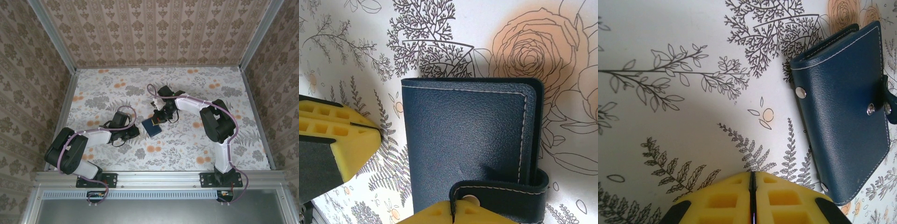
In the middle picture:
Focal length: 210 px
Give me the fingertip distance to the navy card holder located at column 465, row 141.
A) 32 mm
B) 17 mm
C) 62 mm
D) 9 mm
A
